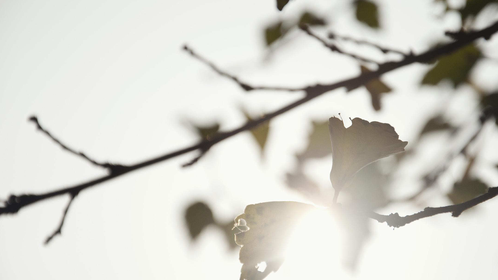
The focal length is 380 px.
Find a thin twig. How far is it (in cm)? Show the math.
Position in the image: (233, 77)
Edge pixels: (182, 48), (303, 89)
Size in pixels = sqrt((303 - 182)^2 + (89 - 48)^2) = 128 px
True size ≈ 7.3 cm
Distance from the camera = focal length * true size / size in pixels = 380 * 7.3 / 128 = 21.7 cm
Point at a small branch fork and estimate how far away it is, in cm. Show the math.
Position in the image: (77, 153)
Edge pixels: (28, 120), (116, 172)
Size in pixels = sqrt((116 - 28)^2 + (172 - 120)^2) = 102 px
True size ≈ 5.0 cm
Distance from the camera = focal length * true size / size in pixels = 380 * 5.0 / 102 = 18.6 cm
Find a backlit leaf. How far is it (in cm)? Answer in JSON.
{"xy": [265, 237], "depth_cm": 17.9}
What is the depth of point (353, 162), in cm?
17.8
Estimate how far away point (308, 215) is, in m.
0.177
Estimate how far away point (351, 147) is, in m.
0.174
